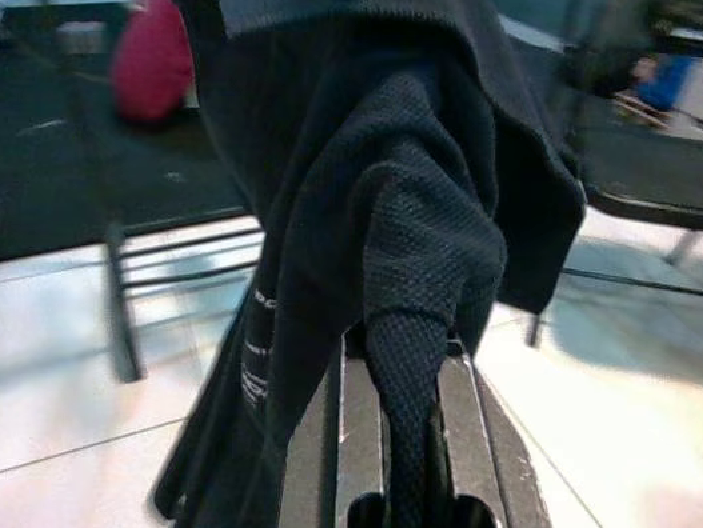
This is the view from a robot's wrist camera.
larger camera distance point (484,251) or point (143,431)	Point (143,431).
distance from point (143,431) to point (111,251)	35.8 centimeters.
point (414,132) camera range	10.6 centimeters.
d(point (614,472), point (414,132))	103.8 centimeters.
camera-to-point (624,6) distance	102.8 centimeters.
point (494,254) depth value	9.8 centimeters.
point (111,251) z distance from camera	105.5 centimeters.
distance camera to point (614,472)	95.0 centimeters.
